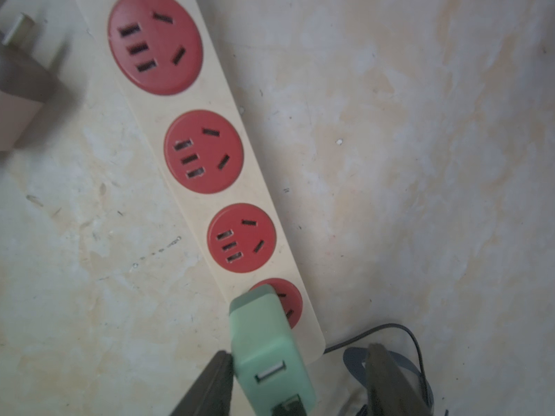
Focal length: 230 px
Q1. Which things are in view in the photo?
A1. The photo shows a cream power strip with red sockets, a mint-green block, a greyish-brown object with a protruding prong, a thin black cable, a dark oval object and the dark fingers of a gripper on a pale mottled surface.

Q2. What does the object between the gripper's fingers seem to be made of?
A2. It seems to be made of plastic.

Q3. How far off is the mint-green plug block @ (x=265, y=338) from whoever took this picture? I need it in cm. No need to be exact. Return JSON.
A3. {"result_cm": 9}

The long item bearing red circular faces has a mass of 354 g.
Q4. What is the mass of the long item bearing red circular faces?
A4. The mass of the item is 354 g.

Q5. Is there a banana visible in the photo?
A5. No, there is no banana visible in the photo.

